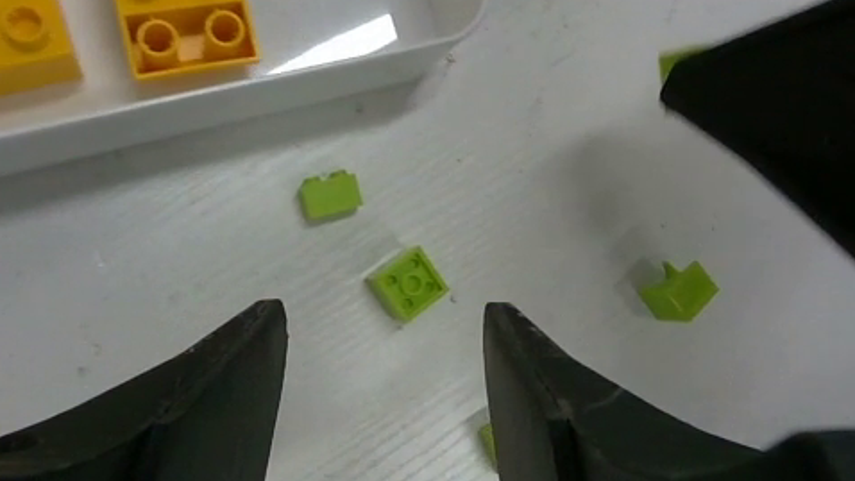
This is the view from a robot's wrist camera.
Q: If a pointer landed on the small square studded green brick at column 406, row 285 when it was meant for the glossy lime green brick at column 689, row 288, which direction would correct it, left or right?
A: Right.
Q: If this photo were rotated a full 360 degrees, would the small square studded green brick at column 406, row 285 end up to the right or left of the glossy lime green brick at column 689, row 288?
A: Left.
